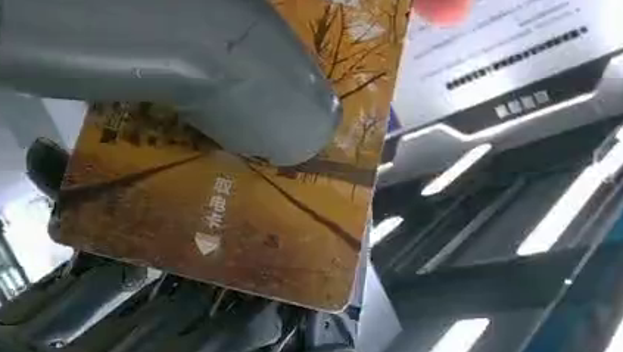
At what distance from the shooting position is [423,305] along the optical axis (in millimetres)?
3722

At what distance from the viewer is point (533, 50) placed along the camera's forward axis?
5646mm

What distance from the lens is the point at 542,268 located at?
3.383 metres

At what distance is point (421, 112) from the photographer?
6.022m
